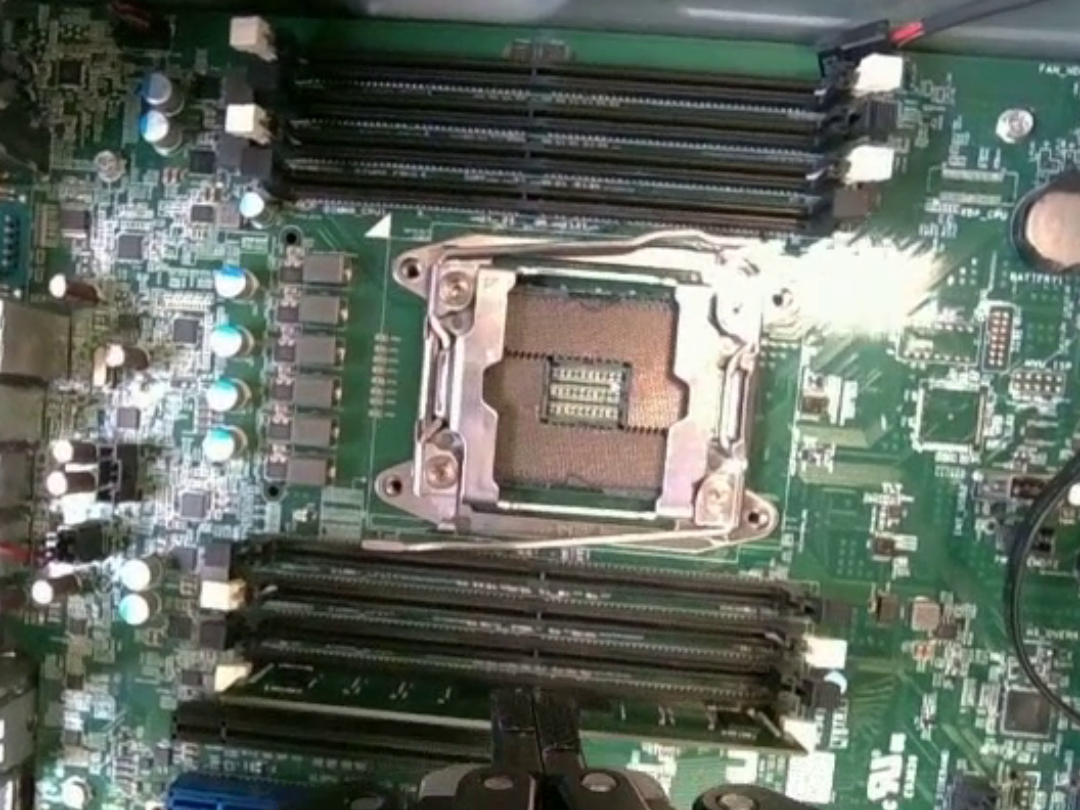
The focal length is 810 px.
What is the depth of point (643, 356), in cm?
20.3
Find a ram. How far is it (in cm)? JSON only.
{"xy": [678, 716], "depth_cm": 19.9}
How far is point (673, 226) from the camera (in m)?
0.202
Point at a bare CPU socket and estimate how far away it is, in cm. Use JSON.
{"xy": [565, 395], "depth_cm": 20.6}
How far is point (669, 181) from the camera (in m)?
0.200
